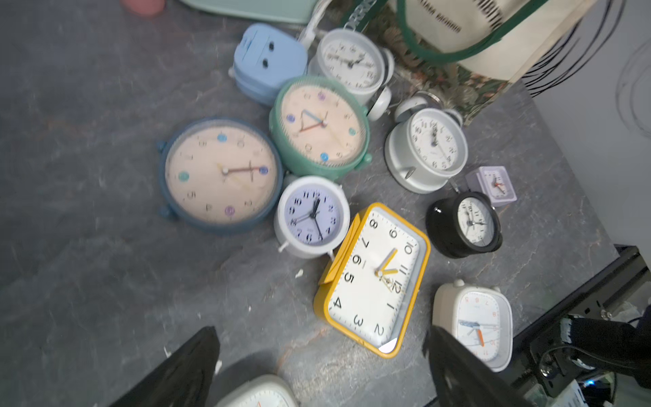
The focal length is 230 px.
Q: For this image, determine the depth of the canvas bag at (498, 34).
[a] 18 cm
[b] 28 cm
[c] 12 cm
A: b
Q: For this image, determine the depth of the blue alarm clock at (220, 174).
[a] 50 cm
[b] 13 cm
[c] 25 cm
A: c
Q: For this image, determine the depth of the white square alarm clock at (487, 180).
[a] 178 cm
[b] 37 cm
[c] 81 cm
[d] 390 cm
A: b
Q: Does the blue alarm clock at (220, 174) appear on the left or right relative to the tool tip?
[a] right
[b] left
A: b
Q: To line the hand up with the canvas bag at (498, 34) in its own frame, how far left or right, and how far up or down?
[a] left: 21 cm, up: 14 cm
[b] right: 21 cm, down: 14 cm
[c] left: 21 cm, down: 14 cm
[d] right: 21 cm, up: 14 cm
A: d
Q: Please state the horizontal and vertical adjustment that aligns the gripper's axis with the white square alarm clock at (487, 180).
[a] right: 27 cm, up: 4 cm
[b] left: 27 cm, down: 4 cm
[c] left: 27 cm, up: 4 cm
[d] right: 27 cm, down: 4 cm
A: d
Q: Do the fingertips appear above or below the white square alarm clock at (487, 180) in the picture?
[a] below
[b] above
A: a
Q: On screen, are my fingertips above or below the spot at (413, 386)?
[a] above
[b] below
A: a
